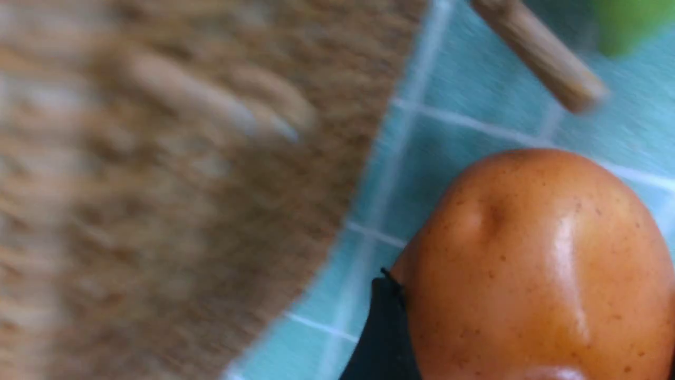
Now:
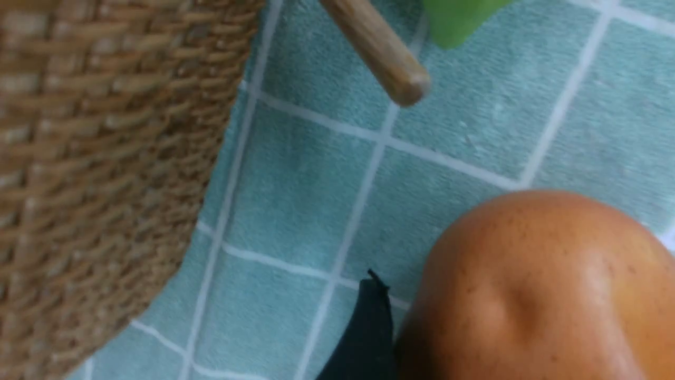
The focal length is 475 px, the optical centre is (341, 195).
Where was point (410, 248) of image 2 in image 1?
hidden
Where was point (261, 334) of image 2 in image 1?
hidden
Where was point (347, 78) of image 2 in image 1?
[508, 89]
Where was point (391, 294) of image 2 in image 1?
hidden
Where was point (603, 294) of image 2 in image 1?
moved
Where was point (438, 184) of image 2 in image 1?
hidden
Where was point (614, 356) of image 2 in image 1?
moved
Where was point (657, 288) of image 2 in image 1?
moved
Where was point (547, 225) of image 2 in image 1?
moved
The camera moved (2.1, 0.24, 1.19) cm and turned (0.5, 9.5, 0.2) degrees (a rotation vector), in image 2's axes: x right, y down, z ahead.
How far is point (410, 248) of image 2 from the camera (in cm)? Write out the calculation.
In image 1: hidden, so can't triangulate
Depth ≈ 13.0 cm
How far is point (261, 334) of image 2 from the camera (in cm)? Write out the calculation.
In image 1: hidden, so can't triangulate
Depth ≈ 15.2 cm
